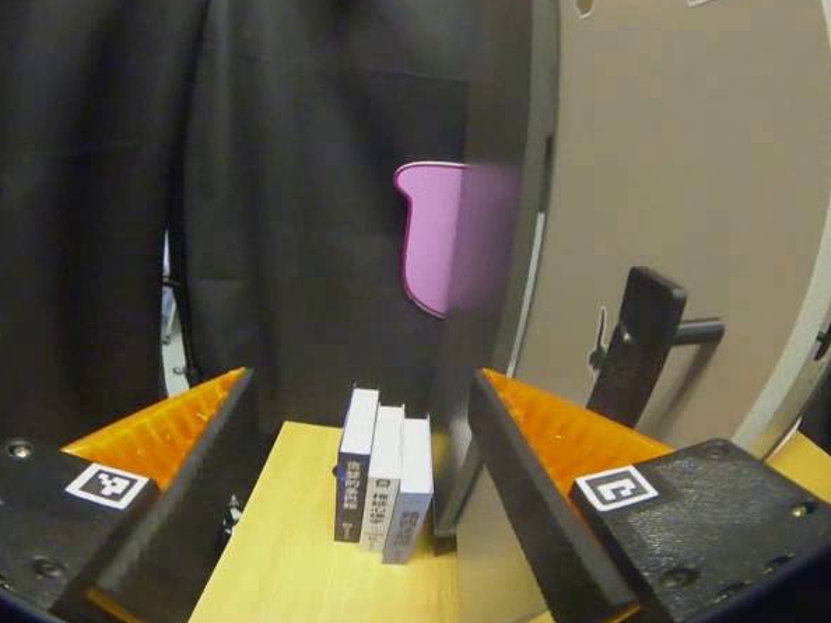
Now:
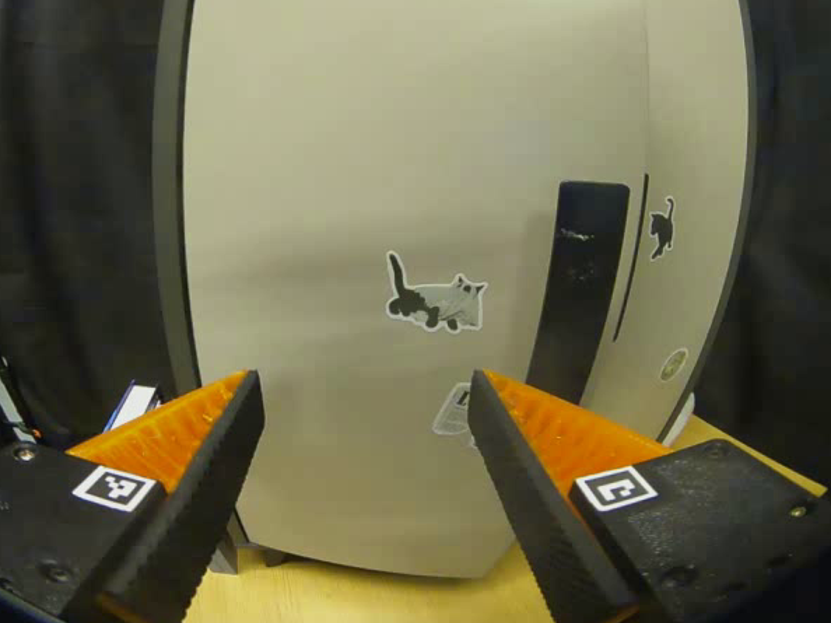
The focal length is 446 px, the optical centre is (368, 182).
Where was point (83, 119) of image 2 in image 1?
[314, 137]
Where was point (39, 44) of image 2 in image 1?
[266, 60]
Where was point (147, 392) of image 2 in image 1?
[369, 395]
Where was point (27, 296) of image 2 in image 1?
[233, 300]
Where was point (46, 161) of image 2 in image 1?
[272, 174]
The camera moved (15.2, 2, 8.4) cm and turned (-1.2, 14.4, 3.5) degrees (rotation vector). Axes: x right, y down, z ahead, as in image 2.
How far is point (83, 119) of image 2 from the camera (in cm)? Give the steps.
Same point in image 1: (314, 137)
Lens distortion: too large to triangulate
Depth ≈ 52.7 cm
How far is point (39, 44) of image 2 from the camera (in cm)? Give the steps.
Same point in image 1: (266, 60)
Lens distortion: too large to triangulate
Depth ≈ 47.9 cm
